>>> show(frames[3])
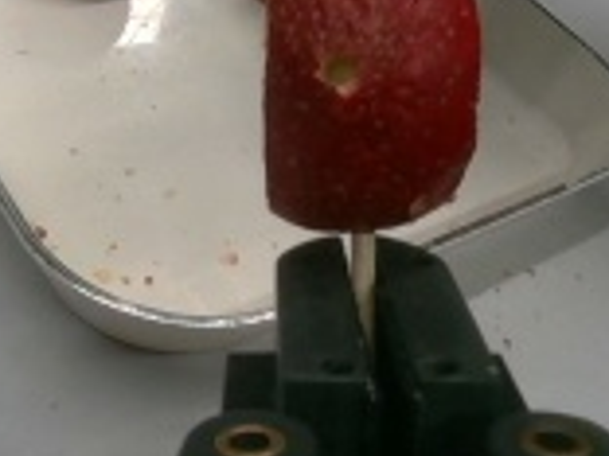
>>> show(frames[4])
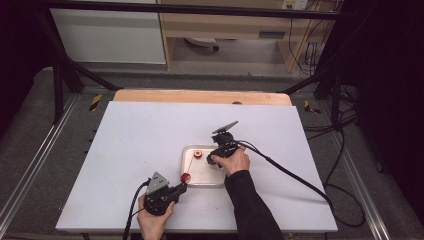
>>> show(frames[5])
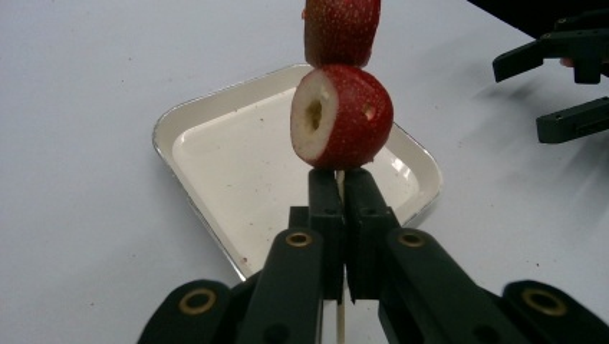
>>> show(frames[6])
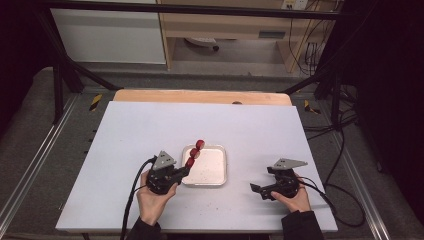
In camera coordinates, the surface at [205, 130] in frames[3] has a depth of 18 cm.
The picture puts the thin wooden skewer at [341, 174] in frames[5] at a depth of 10 cm.
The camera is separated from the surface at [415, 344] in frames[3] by 8 cm.
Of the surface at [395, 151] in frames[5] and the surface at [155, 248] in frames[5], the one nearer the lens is the surface at [155, 248] in frames[5].
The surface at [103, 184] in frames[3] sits 16 cm from the camera.
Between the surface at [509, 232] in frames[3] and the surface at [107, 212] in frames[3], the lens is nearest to the surface at [107, 212] in frames[3].
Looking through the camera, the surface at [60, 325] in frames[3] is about 14 cm away.
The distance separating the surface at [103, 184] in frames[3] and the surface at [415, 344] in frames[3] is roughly 10 cm.
